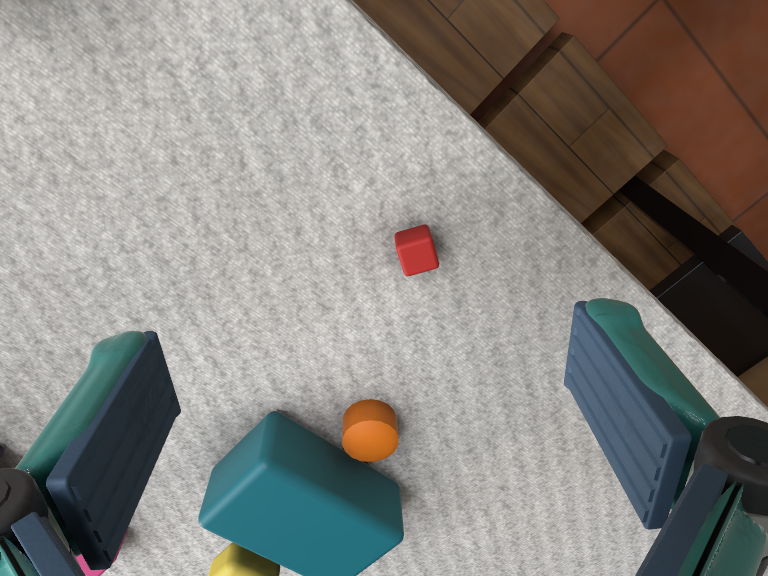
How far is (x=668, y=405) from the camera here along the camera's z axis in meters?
0.098

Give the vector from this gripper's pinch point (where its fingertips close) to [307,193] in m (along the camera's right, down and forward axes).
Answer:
(-0.045, -0.077, 0.219)

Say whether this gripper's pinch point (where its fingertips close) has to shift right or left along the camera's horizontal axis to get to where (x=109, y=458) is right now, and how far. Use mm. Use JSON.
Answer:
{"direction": "left", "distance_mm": 48}

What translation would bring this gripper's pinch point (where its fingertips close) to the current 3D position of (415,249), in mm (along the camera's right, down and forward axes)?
(23, -41, 215)

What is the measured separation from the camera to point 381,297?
1.296 ft

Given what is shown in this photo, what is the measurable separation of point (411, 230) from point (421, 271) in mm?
28

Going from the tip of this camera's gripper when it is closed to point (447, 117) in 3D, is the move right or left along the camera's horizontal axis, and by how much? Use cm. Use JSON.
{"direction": "right", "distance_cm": 4.2}

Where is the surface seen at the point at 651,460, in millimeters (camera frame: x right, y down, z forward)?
(47, 30, 97)

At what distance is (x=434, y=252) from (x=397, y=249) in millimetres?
24

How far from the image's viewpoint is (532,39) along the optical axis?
3.258 ft

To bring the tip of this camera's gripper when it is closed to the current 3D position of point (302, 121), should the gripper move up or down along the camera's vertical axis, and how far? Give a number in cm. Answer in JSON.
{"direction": "up", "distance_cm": 11.6}

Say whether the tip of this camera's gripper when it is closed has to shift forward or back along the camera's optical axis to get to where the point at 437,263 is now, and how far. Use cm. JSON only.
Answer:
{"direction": "forward", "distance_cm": 22.2}

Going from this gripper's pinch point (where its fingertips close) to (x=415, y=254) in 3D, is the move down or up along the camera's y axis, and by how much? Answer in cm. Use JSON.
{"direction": "up", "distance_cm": 3.8}

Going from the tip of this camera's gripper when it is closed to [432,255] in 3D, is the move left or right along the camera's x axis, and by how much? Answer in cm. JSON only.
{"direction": "right", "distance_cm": 3.4}

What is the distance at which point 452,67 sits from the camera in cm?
101.0

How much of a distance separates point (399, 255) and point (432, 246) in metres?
0.022

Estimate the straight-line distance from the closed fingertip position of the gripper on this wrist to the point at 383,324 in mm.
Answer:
271

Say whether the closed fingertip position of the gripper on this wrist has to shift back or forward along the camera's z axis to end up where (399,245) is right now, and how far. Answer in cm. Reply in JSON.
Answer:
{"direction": "forward", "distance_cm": 21.5}

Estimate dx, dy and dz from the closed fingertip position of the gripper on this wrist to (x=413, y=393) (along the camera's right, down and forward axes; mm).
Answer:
(27, 67, 304)

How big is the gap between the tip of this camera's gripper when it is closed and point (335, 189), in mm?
234
